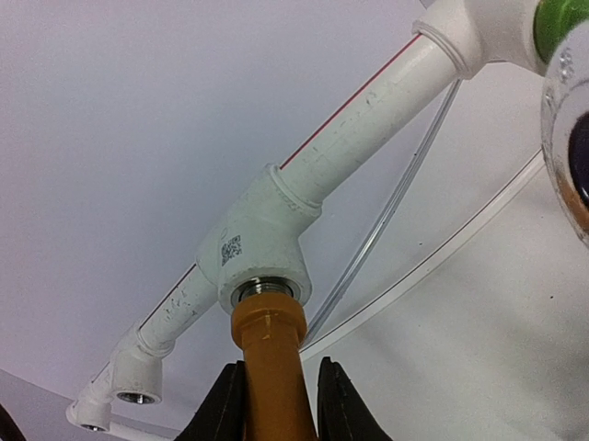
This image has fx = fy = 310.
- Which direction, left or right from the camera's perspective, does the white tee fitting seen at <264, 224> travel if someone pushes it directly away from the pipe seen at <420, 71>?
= left
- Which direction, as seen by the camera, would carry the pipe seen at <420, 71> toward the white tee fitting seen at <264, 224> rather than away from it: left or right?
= left
